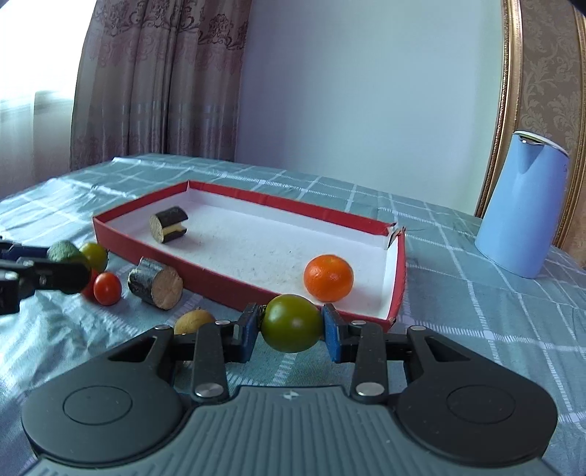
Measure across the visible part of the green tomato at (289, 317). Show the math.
Real size ≈ 2.9 cm
Endpoints: (280, 295), (302, 351)
Apparent size = √((302 − 280)² + (351 − 295)²) = 60 px
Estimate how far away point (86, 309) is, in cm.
17.4
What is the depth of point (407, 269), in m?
0.304
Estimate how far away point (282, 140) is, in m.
1.258
